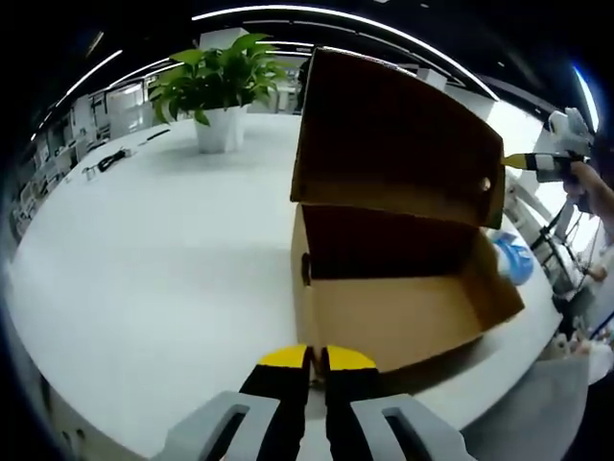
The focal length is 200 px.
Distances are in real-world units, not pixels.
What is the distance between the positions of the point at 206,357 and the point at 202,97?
50.2cm

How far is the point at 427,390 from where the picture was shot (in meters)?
0.17

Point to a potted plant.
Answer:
[219, 86]

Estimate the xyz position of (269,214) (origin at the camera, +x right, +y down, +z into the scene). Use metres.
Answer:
(-0.078, -0.059, 0.313)

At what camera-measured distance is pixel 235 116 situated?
0.39m

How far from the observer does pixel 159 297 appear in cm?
18.7

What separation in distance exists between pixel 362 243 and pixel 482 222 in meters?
0.22

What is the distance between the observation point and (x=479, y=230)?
24.7 cm

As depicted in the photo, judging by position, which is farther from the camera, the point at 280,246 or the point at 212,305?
the point at 280,246

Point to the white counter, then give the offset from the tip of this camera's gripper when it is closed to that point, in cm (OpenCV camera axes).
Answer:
(153, 250), offset (-23.9, -5.2, 10.3)

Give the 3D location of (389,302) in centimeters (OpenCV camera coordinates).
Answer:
(8.4, 5.9, 22.2)

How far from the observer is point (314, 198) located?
7.79 inches

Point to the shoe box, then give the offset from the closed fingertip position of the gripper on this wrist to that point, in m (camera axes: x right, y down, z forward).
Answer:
(398,288), offset (0.103, -0.004, 0.111)

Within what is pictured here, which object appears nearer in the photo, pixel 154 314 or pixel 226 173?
pixel 154 314

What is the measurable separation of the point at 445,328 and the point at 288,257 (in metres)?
0.23

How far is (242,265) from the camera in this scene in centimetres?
24.2

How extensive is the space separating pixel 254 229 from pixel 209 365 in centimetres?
19.6

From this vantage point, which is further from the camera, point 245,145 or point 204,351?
point 245,145

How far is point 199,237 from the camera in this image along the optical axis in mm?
258

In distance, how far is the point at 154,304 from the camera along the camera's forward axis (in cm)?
17.9
